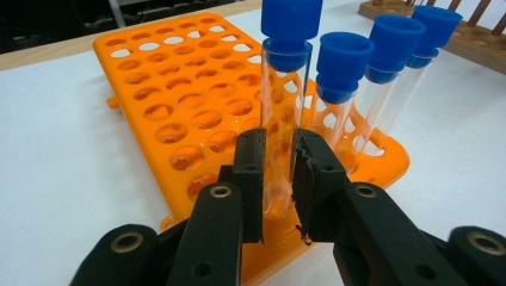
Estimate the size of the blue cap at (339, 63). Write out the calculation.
Physical size ≈ 2.3 cm
Endpoints: (327, 102), (349, 34)
Apparent size = √((349 − 327)² + (102 − 34)²) = 71 px
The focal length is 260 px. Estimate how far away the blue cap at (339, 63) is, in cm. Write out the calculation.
Distance = focal length × physical size ÷ apparent size = 260 × 2.3 ÷ 71 = 8.4 cm
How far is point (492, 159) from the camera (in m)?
0.203
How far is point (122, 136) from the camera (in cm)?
21.5
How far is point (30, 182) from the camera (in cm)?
18.4
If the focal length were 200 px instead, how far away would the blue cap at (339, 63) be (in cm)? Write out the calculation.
Distance = focal length × physical size ÷ apparent size = 200 × 2.3 ÷ 71 = 6.5 cm
